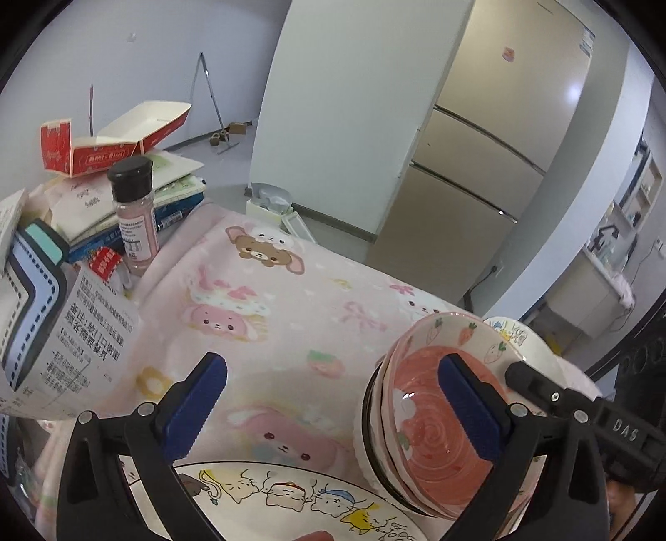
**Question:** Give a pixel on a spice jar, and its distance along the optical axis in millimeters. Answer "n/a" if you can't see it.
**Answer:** (135, 212), 156 millimeters

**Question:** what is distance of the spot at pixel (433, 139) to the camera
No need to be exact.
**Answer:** around 771 millimeters

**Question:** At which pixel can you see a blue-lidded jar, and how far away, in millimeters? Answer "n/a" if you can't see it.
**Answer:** n/a

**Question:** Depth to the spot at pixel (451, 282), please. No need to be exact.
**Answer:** around 1129 millimeters

